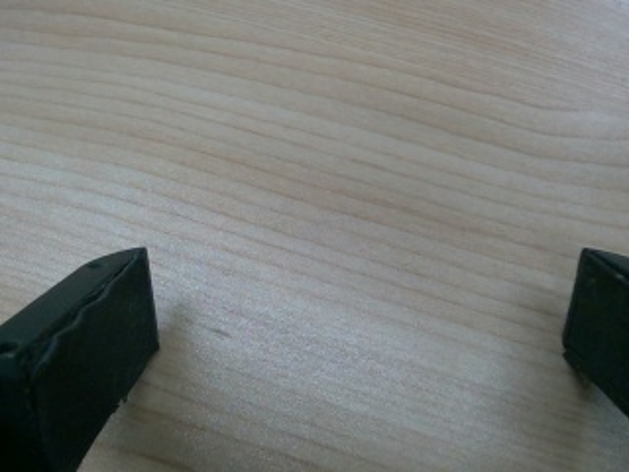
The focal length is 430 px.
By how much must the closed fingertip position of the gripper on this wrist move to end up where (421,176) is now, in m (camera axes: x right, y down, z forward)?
(0.018, -0.024, 0.001)

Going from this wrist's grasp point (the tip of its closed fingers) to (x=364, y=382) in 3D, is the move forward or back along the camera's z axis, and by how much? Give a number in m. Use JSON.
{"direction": "back", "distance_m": 0.022}

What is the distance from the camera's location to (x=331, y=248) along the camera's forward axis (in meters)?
0.104

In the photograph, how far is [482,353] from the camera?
0.092 metres

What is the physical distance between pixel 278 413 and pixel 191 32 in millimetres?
121

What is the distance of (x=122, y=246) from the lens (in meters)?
0.105

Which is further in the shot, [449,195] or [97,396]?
[449,195]

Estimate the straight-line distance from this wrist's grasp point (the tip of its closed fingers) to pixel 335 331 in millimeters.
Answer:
22

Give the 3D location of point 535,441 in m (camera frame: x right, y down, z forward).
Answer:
(0.044, 0.041, 0.084)

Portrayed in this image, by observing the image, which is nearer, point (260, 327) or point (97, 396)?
point (97, 396)

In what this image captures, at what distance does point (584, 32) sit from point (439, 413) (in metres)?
0.132

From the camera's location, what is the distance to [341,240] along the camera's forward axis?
105mm

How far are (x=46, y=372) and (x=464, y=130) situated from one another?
0.366 ft

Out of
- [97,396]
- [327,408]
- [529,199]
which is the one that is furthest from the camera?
[529,199]

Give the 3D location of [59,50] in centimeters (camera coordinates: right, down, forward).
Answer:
(-8.2, -6.0, 13.7)

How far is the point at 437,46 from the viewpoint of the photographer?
13.6cm

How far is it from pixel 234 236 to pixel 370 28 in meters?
0.085

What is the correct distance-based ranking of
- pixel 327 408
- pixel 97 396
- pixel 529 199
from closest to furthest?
pixel 97 396 → pixel 327 408 → pixel 529 199

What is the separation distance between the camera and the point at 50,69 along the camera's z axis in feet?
0.437

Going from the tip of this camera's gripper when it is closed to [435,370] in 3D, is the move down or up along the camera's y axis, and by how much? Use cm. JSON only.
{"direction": "down", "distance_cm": 2.0}

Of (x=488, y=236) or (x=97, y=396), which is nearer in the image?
(x=97, y=396)

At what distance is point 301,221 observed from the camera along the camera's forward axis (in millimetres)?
107

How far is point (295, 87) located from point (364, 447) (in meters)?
0.098

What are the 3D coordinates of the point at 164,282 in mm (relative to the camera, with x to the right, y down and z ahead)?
(-35, 11, 101)

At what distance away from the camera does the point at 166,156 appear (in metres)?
0.117

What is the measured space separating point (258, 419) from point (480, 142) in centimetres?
9.1

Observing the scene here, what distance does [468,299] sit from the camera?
98 millimetres
